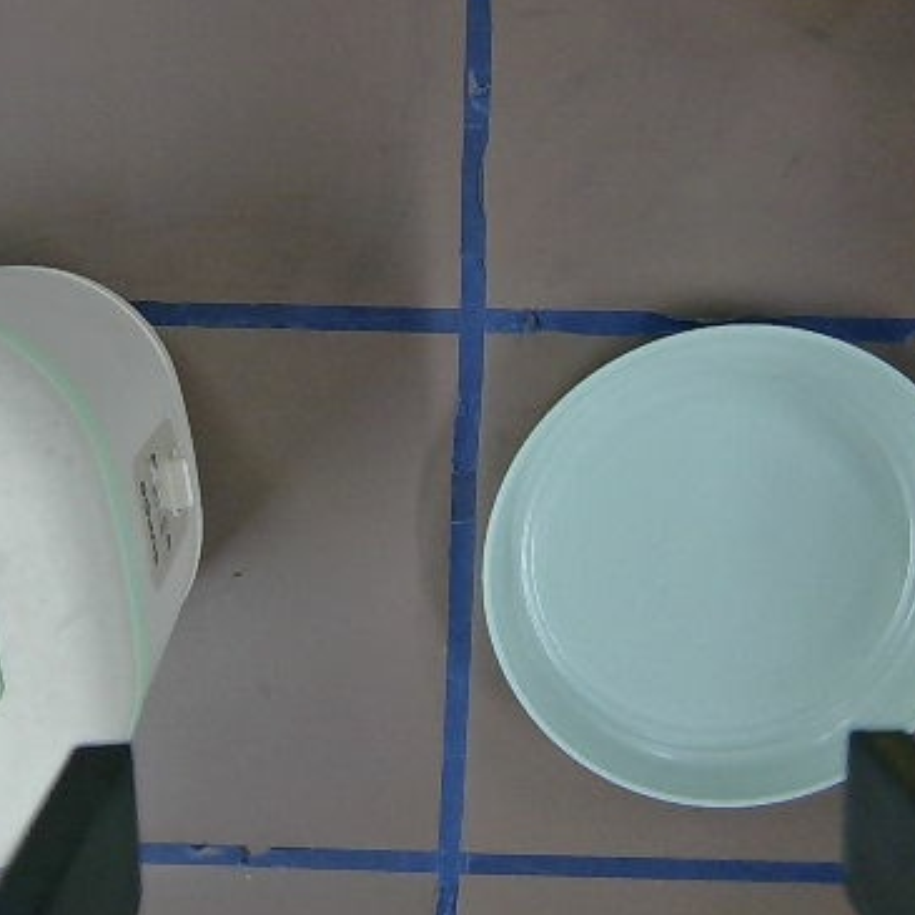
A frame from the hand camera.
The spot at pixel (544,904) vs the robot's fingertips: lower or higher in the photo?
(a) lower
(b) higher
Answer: (a) lower
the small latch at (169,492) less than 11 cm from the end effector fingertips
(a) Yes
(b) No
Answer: (b) No
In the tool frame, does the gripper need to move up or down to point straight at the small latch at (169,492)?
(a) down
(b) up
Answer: (a) down
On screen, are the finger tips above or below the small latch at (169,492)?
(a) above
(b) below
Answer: (b) below
